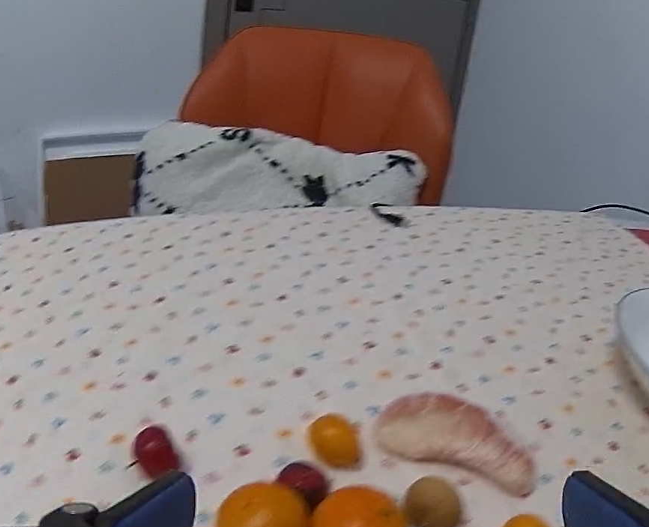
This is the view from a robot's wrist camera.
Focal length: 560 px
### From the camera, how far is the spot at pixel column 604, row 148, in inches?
Around 49.7 in.

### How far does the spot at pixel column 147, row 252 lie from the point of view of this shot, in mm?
Around 458 mm.

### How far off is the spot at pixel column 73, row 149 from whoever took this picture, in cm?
Around 154.1 cm.

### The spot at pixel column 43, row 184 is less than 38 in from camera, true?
No.

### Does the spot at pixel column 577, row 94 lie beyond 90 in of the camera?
No.

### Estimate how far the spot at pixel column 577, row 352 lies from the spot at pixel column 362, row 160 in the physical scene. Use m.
Around 0.611 m.

